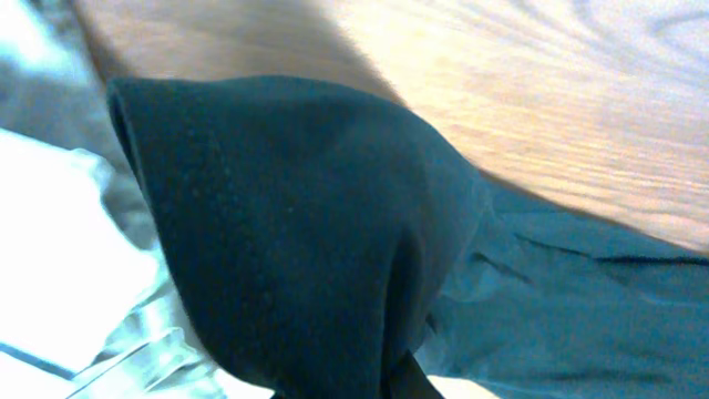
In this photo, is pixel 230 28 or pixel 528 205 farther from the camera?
pixel 528 205

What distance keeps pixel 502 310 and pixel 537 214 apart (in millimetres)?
89

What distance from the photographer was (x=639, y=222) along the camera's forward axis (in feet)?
1.144

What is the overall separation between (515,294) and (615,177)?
0.157 metres

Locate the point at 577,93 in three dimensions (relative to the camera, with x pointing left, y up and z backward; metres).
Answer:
(-0.208, 0.100, -0.337)

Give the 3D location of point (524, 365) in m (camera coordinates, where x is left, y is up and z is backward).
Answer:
(-0.142, -0.141, -0.303)

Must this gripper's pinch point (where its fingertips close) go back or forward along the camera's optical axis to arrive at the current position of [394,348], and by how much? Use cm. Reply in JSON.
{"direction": "back", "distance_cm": 2.6}

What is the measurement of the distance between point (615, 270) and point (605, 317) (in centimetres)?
4.6

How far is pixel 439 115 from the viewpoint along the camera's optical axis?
29.1cm

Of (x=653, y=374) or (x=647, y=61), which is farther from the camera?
(x=647, y=61)

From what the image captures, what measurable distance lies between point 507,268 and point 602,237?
108 millimetres

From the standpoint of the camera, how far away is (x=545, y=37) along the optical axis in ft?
1.086

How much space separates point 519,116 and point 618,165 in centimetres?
12.3

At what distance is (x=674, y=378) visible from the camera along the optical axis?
0.343 metres

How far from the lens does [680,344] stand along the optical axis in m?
0.350

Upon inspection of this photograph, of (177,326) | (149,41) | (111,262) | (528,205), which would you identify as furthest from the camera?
(528,205)

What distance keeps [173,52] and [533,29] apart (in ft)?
0.994

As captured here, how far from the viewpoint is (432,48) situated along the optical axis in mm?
294

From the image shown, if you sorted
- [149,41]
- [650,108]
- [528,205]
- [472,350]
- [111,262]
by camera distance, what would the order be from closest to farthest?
[111,262] < [149,41] < [472,350] < [528,205] < [650,108]

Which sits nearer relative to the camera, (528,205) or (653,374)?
(528,205)

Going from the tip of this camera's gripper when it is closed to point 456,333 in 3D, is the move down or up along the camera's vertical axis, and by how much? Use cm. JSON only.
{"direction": "down", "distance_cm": 7.2}

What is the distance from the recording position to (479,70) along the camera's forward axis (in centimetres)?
30.6

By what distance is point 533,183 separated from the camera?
1.030 feet

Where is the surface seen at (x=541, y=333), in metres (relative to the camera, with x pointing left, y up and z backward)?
(-0.159, -0.116, -0.311)

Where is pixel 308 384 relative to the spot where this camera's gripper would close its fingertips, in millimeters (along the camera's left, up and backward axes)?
(7, 4, 37)

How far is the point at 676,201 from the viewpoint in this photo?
366 millimetres

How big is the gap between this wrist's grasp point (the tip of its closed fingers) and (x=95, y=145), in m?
0.166
